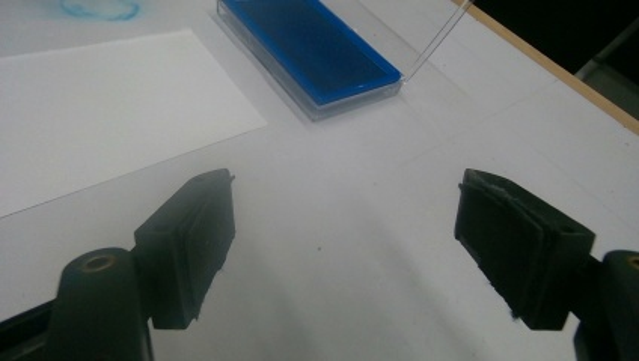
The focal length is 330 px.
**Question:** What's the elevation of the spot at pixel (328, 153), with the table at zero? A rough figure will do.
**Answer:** 0cm.

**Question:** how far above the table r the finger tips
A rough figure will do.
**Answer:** 6cm.

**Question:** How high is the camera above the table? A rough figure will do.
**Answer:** 15cm.

